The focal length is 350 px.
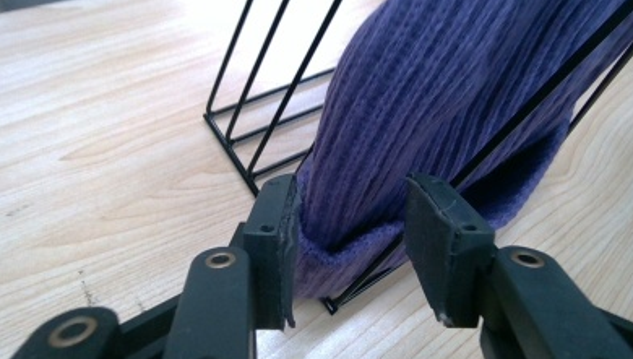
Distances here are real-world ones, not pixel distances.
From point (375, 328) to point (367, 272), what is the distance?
0.132ft

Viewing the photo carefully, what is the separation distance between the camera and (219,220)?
8.10 inches

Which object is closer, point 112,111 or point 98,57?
point 112,111

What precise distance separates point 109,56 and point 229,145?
138 mm

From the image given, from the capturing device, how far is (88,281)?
178 millimetres

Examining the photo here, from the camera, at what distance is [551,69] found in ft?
0.364

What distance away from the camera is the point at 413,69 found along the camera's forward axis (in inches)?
3.95

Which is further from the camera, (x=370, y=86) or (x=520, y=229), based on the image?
(x=520, y=229)

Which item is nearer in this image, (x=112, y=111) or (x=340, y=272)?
(x=340, y=272)

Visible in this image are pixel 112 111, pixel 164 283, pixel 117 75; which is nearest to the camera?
pixel 164 283

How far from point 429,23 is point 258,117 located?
17.5 cm

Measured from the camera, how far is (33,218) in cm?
19.4

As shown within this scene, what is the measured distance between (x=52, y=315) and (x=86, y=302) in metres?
0.015

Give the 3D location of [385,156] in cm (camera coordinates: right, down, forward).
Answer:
(2.3, -0.7, 11.5)

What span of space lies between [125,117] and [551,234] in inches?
11.57

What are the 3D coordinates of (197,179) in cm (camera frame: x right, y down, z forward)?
(-7.5, 0.0, 22.0)

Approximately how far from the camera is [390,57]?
0.331ft

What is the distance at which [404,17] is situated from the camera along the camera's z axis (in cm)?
9.7

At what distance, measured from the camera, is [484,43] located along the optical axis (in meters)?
0.098

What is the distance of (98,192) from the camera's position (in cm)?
20.7

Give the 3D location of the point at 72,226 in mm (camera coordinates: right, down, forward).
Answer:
(-136, 26, 194)

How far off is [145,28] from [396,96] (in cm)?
28.4

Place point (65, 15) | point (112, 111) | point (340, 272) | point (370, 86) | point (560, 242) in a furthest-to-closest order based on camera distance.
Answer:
point (65, 15), point (112, 111), point (560, 242), point (340, 272), point (370, 86)
